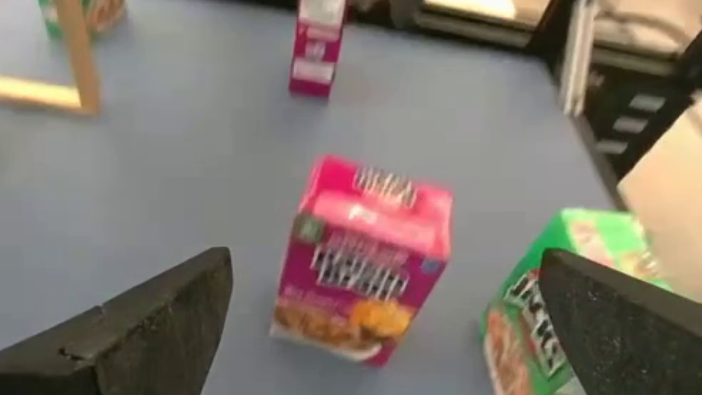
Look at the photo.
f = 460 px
The range from the camera to the spot at 365,365 is 29.3 cm.
The nearer to the camera, of the spot at 448,374 and the spot at 480,254, is the spot at 448,374.
In the real scene, the spot at 448,374 and the spot at 480,254 are separated by 10.6 cm, point to point.
Looking at the spot at 634,101 and the spot at 679,123, what sits nearer the lens is the spot at 634,101.
In this image, the depth of the spot at 271,315 is roughly 30.1 cm.
